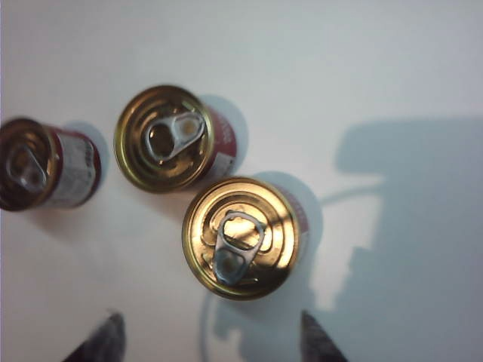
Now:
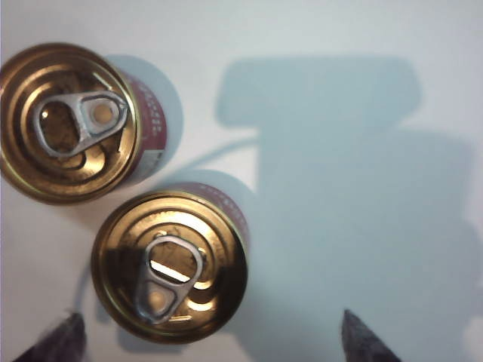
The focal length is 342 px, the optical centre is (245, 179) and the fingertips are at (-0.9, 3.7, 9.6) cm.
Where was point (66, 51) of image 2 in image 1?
[166, 90]
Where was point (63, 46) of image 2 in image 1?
[164, 87]
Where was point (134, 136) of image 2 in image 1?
[209, 141]
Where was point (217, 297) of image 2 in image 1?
[275, 263]
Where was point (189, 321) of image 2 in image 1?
[254, 283]
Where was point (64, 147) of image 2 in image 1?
[164, 153]
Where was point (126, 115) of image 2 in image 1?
[203, 127]
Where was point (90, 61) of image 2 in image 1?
[180, 94]
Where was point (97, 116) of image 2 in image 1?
[185, 130]
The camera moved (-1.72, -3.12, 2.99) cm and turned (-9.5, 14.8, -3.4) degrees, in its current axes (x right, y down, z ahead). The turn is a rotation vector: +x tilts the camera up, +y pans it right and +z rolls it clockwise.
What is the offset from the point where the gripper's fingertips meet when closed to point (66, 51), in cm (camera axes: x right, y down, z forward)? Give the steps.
In image 1: (166, 90)
Lens distortion: small
Without the rotation = (166, 90) rotated by (9.5, -14.8, 3.4) degrees = (64, 4)
Shift in y = 4 - 51 = -47 px
Pixels from centre = 4 - 179 = -175 px
Depth = (focal length * move down - pixels from centre * move ahead) / shift = (342 * (-3.12) - (-175) * 2.99) / (-47) = (-1067.04 - (-523.25)) / (-47) = -543.79 / (-47) = 11.6 cm
Right of the camera = (x - centre x) * depth / focal length = (66 - 245) * 11.6 / 342 = -6.1 cm
Down from the camera = (y - centre y) * depth / focal length = (51 - 179) * 11.6 / 342 = -4.3 cm
From the fingertips = (right, down, depth) - fingertips = (-6.1, -4.3, 11.6) - (-0.9, 3.7, 9.6) = (-5.2, -8.0, 2.0) cm
Would the fingertips close on that exact spot? no
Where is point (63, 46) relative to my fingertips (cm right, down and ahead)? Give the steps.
In image 1: (164, 87)
Lens distortion: small
Without the rotation = (164, 87) rotated by (9.5, -14.8, 3.4) degrees = (61, 0)
Shift in y = 0 - 46 = -46 px
Pixels from centre = 0 - 179 = -179 px
Depth = (focal length * move down - pixels from centre * move ahead) / shift = (342 * (-3.12) - (-179) * 2.99) / (-46) = (-1067.04 - (-535.21)) / (-46) = -531.83 / (-46) = 11.6 cm
Right of the camera = (x - centre x) * depth / focal length = (63 - 245) * 11.6 / 342 = -6.2 cm
Down from the camera = (y - centre y) * depth / focal length = (46 - 179) * 11.6 / 342 = -4.5 cm
From the fingertips = (right, down, depth) - fingertips = (-6.2, -4.5, 11.6) - (-0.9, 3.7, 9.6) = (-5.3, -8.2, 2.0) cm
Would the fingertips close on that exact spot? no
